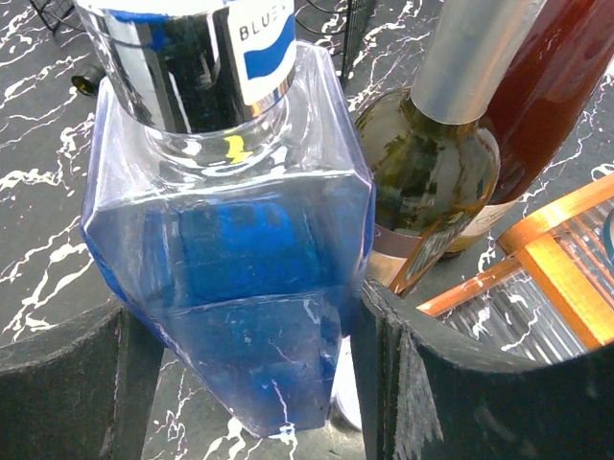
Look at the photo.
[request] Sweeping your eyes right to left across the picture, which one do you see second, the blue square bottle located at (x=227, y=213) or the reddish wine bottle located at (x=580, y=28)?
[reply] the blue square bottle
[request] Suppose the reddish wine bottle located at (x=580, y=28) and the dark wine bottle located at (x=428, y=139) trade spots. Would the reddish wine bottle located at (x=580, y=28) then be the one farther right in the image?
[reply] no
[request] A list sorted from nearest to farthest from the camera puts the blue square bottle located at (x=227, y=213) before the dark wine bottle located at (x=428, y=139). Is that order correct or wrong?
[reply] correct
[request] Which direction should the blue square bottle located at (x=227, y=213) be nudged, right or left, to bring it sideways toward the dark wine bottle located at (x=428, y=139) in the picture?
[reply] right
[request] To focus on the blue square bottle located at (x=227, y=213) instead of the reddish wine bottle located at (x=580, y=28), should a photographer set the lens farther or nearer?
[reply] nearer
